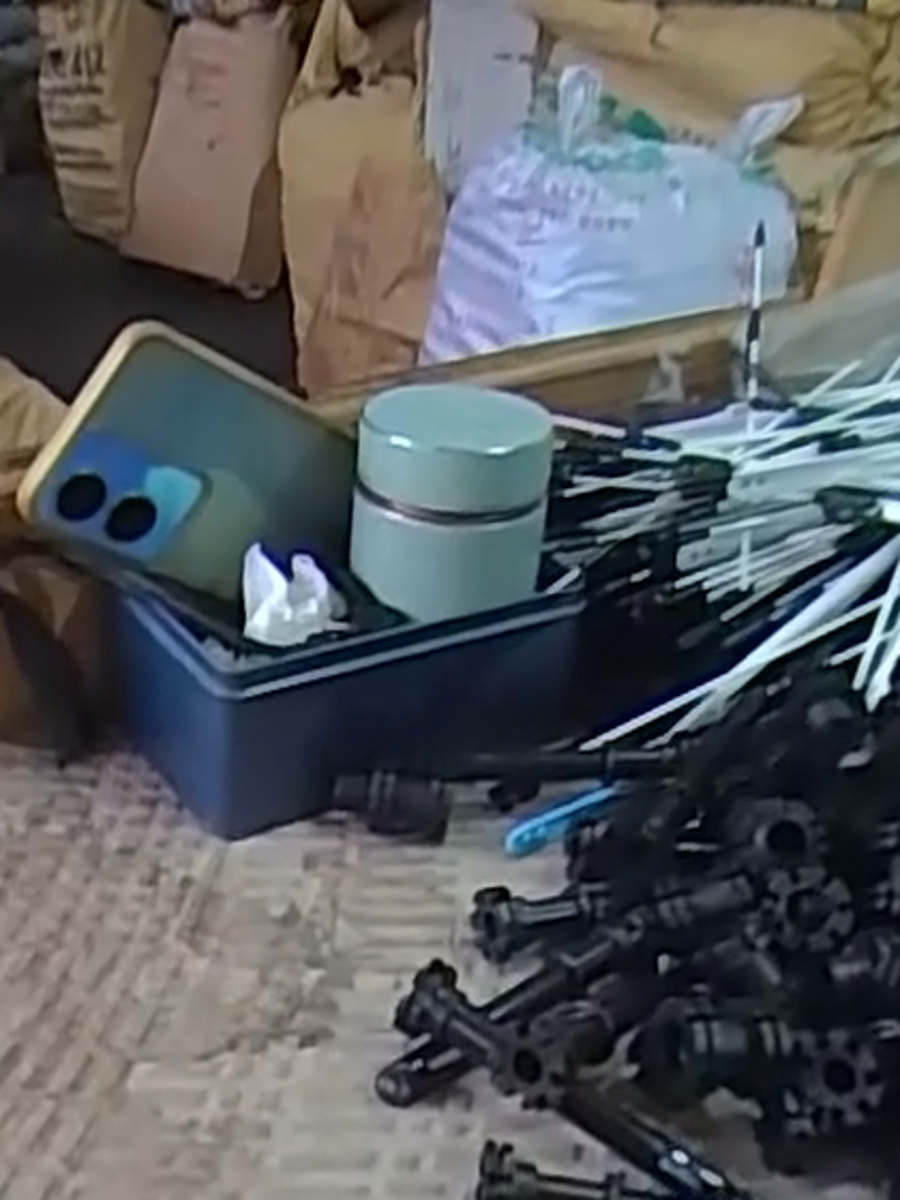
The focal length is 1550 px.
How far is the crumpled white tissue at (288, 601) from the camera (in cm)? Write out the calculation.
Endpoints: (241, 602), (347, 602)
True size ≈ 3.5 cm
Size in the image = 347 − 241 = 106 px
Depth = focal length × true size ÷ size in the image = 1550 × 3.5 ÷ 106 = 51.2 cm
